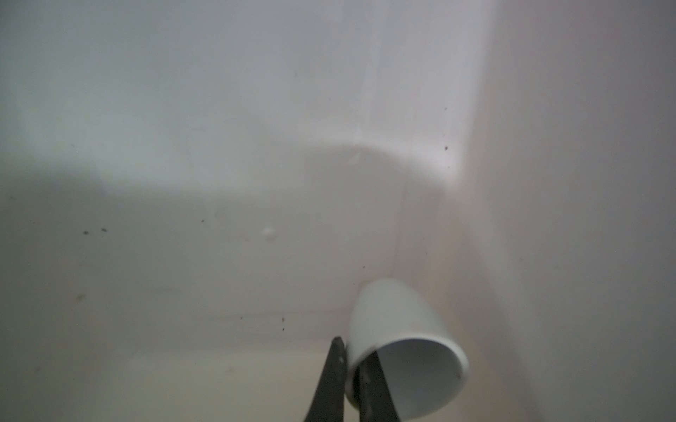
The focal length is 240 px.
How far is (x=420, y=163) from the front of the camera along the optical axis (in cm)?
11.7

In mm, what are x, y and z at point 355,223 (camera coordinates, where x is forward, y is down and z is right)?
(126, 4, 5)

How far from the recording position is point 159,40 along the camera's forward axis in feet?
0.28

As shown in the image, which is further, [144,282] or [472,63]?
[144,282]

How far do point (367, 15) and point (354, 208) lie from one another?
0.08 metres

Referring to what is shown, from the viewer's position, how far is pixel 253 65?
0.305 feet

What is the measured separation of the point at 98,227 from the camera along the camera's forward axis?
0.11 meters

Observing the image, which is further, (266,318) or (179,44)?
(266,318)

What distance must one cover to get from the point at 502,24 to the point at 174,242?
0.569 feet

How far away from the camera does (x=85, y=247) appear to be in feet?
0.37

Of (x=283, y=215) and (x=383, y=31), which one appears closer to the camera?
(x=383, y=31)

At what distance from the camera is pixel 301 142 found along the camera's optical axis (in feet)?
0.35

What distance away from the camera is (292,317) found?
14.5cm

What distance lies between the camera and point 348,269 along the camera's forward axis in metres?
0.14

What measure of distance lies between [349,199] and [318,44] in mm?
63

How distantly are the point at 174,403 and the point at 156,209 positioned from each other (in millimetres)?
135

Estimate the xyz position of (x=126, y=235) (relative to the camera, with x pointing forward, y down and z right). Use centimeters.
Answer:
(11.2, 0.9, -10.6)
